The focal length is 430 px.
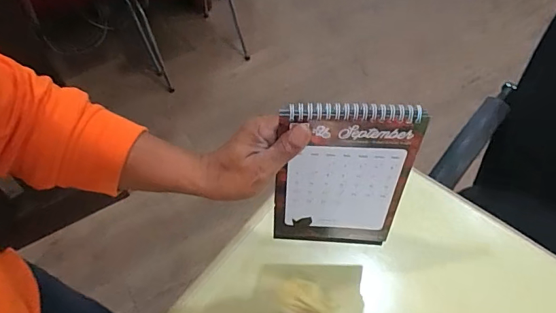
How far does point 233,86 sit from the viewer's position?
218.3cm

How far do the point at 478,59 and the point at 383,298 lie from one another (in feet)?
5.953

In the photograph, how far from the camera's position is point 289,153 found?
0.402m

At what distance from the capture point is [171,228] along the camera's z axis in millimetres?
1537

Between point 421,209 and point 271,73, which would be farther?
point 271,73

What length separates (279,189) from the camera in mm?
490

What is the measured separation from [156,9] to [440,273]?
6.597 feet

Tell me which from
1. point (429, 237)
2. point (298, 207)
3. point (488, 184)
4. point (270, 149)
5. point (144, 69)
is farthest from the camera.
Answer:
point (144, 69)

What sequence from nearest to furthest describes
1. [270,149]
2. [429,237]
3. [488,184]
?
[270,149] < [429,237] < [488,184]

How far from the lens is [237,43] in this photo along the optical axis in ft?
7.259

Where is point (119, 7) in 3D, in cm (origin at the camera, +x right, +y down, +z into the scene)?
(-70.9, -66.6, 191.1)

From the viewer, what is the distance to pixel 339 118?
1.308 feet

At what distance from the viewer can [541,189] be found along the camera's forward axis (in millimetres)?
995

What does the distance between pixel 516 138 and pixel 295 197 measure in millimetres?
715

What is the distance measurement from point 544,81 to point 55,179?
92.1 centimetres

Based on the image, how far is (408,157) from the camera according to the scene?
432 mm

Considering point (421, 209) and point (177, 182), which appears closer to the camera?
point (177, 182)

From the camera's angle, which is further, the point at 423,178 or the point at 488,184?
the point at 488,184

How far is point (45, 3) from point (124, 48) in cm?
37.0

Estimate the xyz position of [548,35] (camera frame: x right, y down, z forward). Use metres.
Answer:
(0.533, -0.238, 0.841)

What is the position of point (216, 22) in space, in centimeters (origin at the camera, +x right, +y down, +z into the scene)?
(-33.0, -72.1, 228.8)

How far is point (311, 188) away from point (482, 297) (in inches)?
12.05

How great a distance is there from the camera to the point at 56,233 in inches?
59.18
